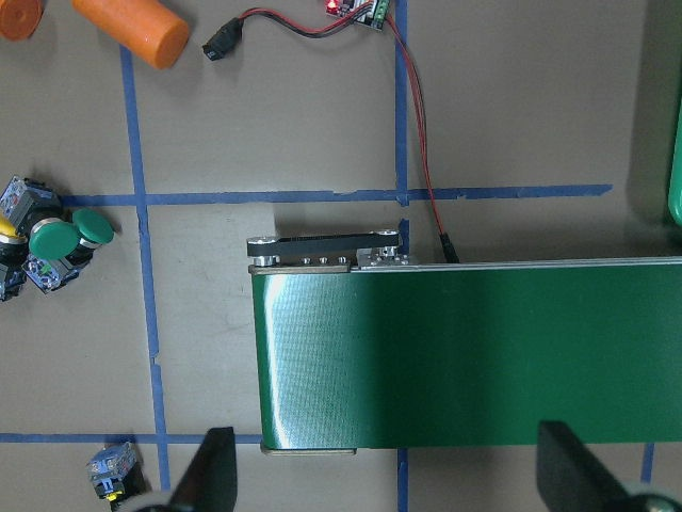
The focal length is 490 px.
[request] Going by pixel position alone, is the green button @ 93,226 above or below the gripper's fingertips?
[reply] above
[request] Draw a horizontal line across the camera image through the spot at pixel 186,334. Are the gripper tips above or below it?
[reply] below
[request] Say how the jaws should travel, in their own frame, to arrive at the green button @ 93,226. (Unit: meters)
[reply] left 0.235, up 0.055, forward 0.284
